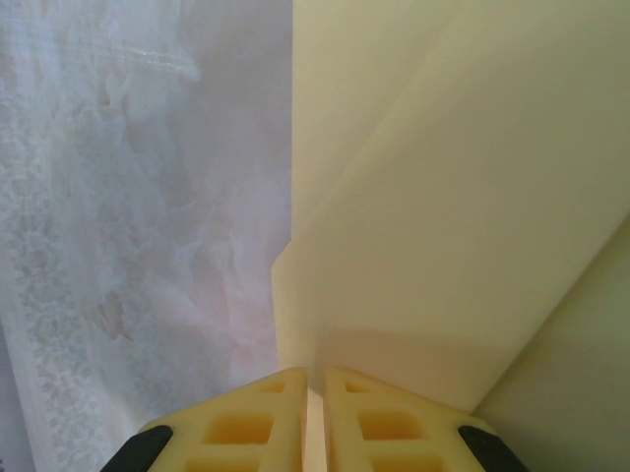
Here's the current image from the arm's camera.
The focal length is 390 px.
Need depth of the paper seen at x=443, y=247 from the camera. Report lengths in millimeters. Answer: 66 millimeters.
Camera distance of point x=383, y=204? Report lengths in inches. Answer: 2.9 inches.
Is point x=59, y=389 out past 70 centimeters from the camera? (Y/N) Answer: N.
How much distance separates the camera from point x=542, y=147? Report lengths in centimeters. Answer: 5.5 centimeters.
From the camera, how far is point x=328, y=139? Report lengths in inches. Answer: 3.2 inches.
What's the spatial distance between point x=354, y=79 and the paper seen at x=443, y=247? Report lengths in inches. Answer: 1.4 inches.
